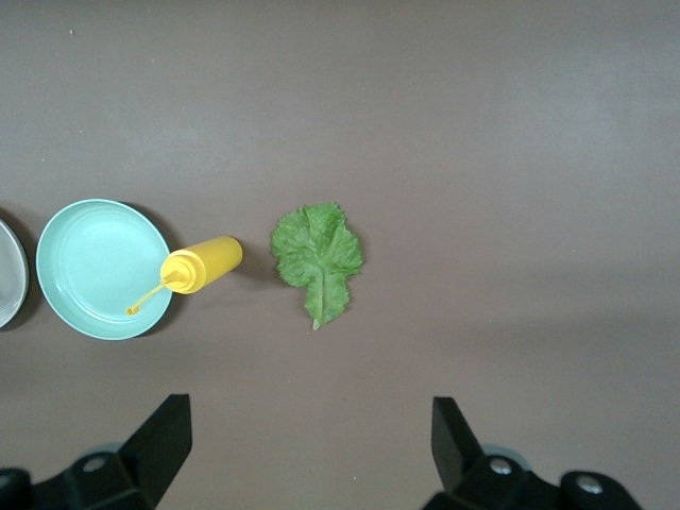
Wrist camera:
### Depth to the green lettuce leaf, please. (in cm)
54.6 cm

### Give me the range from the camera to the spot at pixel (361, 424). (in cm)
59.7 cm

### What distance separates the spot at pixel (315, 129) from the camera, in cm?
53.2 cm

